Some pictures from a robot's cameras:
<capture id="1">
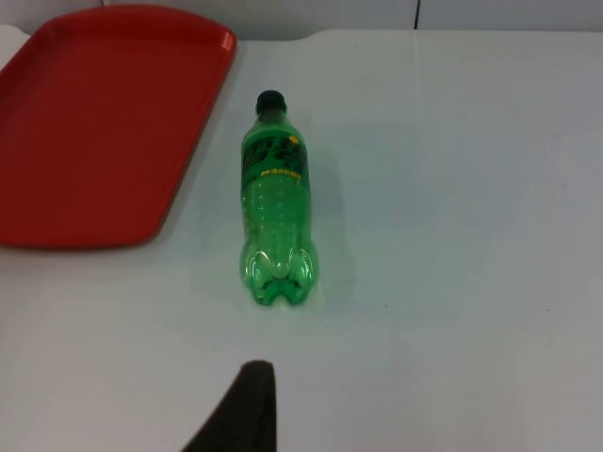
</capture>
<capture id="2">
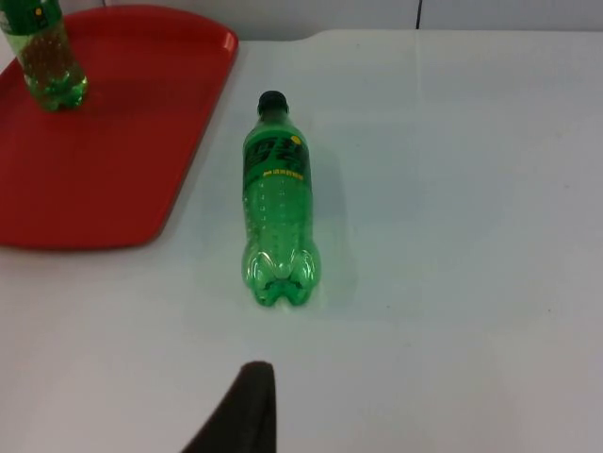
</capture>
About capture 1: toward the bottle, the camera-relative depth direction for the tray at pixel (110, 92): closer
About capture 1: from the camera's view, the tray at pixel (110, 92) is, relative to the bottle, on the left.
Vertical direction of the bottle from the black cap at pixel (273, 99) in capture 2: down
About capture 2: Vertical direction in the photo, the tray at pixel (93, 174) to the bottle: down.
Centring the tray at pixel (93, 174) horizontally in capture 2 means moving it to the right.
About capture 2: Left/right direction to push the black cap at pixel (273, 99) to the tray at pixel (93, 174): left.
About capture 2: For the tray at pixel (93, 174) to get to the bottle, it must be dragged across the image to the right.
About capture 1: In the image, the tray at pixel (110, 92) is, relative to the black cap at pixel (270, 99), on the left.
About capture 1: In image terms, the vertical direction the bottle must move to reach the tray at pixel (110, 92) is up.
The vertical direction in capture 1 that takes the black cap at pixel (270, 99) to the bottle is down.
